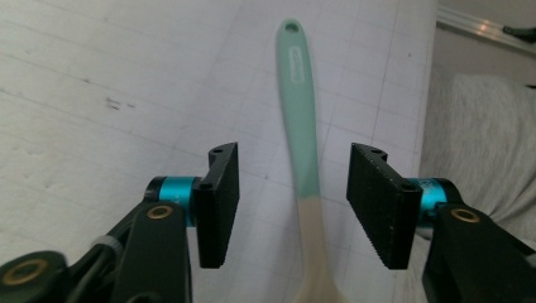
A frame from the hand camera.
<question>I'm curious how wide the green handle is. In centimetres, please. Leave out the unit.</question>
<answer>1.7</answer>
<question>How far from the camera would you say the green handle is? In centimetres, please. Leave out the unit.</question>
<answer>16.2</answer>
